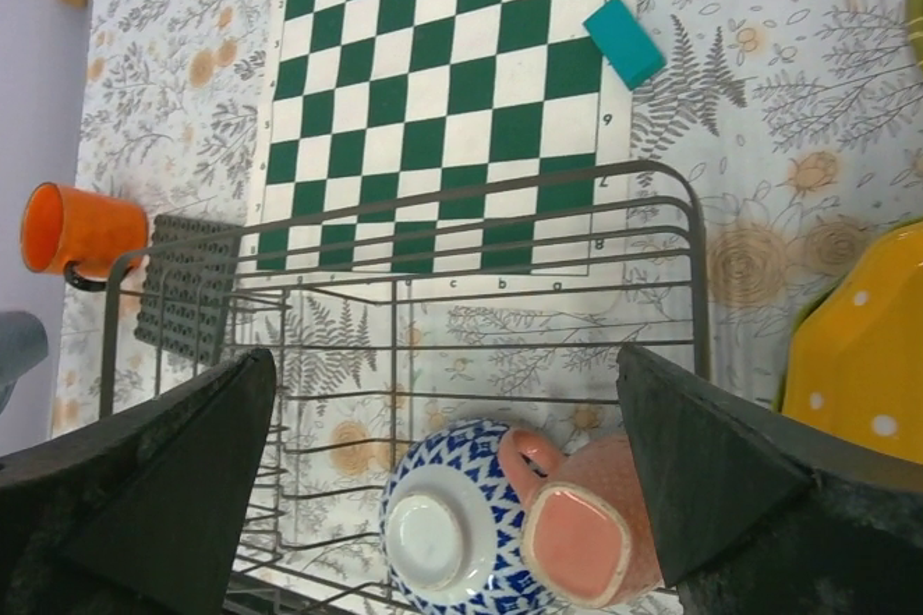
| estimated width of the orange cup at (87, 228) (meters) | 0.109 |
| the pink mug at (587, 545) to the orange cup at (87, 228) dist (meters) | 0.542 |
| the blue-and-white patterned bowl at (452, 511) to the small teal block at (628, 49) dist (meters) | 0.269 |
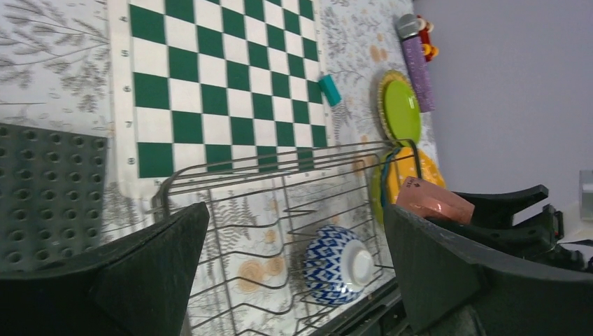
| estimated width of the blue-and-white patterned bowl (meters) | 0.095 |
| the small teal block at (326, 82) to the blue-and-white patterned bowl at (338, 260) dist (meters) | 0.288 |
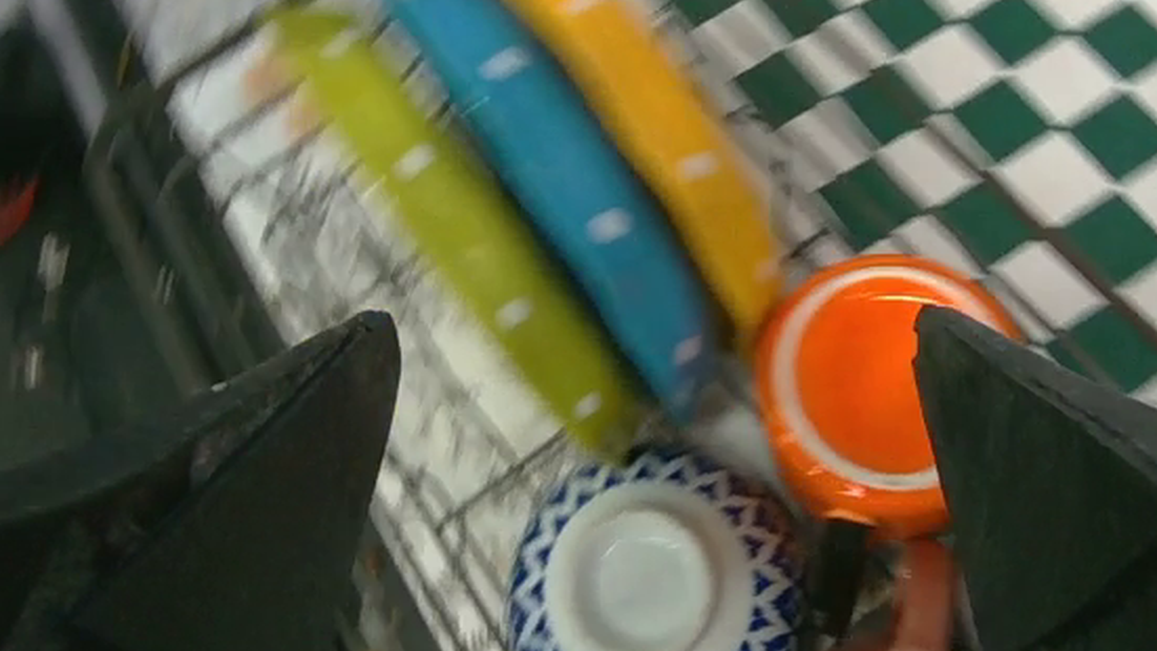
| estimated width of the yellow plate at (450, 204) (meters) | 0.026 |
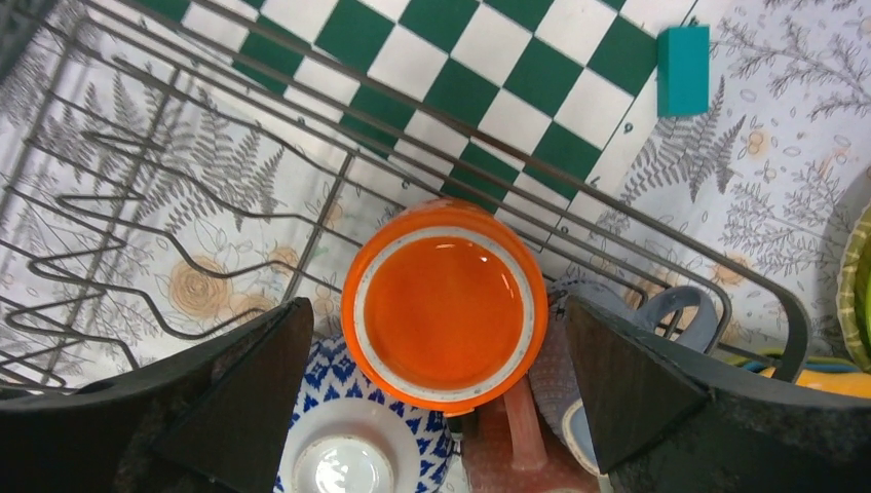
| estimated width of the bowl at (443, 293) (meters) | 0.080 |
